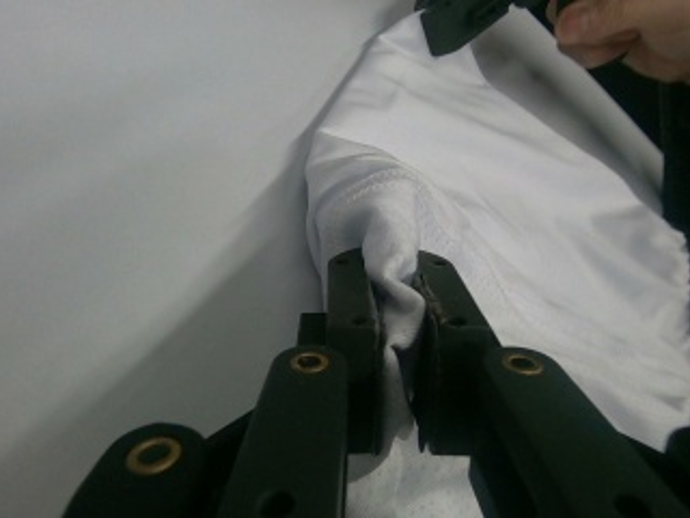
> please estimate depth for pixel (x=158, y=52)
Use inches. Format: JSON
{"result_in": 5.1}
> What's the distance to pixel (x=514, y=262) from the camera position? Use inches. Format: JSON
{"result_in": 7.3}
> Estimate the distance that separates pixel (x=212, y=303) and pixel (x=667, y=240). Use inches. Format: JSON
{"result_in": 9.7}
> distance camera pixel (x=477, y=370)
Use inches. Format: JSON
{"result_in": 2.9}
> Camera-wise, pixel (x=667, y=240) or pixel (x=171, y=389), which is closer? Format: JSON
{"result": "pixel (x=171, y=389)"}
